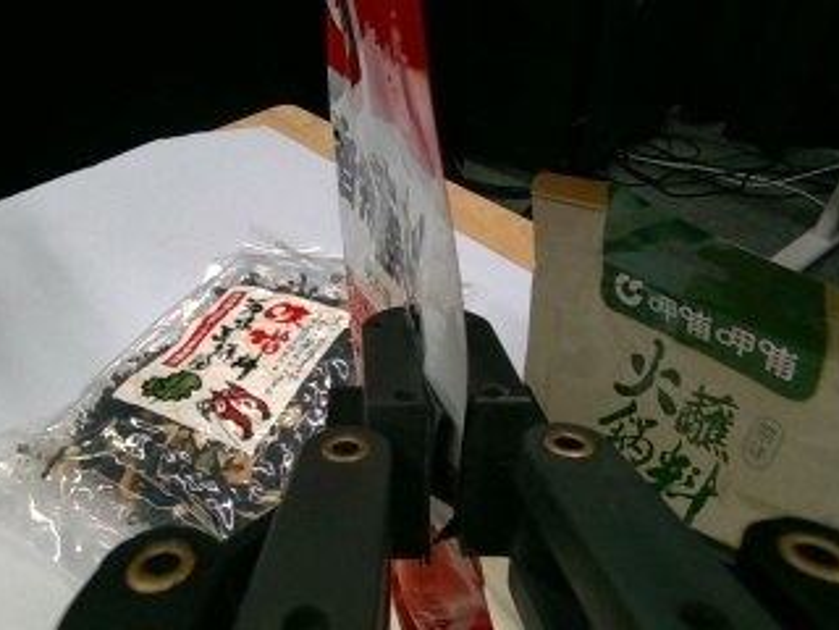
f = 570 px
Between the bag located at column 745, row 374 and the image centre, which has the smaller pixel x-coordinate, the object or the centre?
(A) the centre (B) the object
A

On a centred gripper, which side is a bumper pad against the bag located at column 745, row 374 least needed, right or left?
(A) right (B) left
B

